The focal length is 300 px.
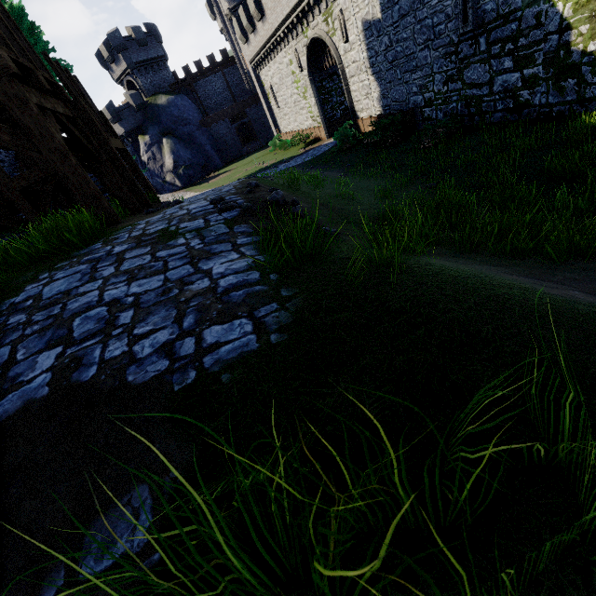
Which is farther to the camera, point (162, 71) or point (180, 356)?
point (162, 71)

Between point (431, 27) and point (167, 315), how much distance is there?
16.9m

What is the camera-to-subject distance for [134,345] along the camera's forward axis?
2158 millimetres

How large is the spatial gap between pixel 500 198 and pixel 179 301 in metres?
7.17

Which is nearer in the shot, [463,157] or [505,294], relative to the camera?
[505,294]

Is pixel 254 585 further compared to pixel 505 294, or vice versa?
pixel 505 294

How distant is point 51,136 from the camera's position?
207 inches

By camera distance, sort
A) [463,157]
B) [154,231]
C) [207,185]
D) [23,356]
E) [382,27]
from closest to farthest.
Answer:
[23,356], [154,231], [463,157], [382,27], [207,185]

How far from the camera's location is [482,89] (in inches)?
476

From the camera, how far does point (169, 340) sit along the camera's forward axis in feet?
6.91

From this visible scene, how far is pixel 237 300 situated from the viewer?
2.33 meters

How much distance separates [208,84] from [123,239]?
5052 cm

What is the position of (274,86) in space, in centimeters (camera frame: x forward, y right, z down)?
(3027, -241, -2152)

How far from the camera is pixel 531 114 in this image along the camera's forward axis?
1100cm

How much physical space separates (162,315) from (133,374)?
58 centimetres

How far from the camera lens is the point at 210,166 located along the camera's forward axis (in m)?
39.3

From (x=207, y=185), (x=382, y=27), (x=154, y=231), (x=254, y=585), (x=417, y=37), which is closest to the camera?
(x=254, y=585)

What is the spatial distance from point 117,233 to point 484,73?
48.0ft

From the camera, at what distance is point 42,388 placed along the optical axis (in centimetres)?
207

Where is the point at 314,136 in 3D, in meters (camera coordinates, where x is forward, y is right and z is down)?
(27.56, 1.51, -14.94)

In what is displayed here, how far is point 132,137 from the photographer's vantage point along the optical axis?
39625 mm

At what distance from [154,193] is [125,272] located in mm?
11151

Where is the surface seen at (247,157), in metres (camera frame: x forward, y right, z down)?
(36.59, -6.23, -17.21)
